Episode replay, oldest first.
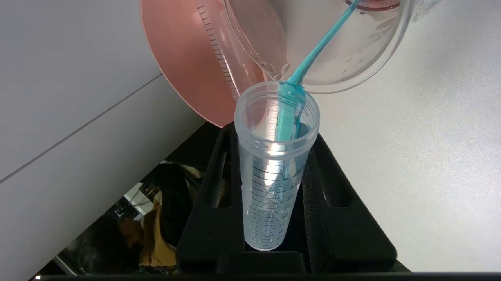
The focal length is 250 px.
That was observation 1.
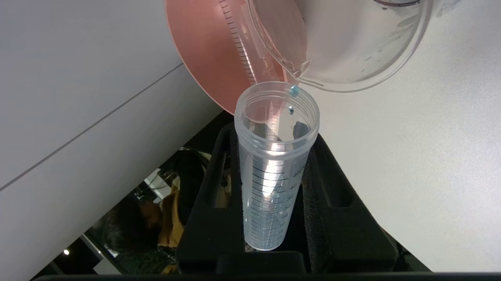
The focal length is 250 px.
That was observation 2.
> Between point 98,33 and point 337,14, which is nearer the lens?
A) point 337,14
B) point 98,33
A
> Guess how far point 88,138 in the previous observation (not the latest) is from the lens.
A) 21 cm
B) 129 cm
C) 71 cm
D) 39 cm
D
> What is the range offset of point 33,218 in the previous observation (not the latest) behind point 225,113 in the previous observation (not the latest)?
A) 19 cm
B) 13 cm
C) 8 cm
B
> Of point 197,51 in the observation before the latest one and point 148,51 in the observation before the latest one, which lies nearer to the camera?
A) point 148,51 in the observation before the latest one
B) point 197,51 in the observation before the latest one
B
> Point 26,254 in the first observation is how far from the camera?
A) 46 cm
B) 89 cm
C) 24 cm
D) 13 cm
A
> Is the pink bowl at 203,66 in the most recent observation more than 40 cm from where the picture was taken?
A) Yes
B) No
B
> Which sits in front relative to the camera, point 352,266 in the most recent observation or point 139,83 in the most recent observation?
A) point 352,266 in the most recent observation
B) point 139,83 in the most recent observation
A
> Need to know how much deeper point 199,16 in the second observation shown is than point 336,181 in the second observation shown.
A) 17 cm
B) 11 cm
A
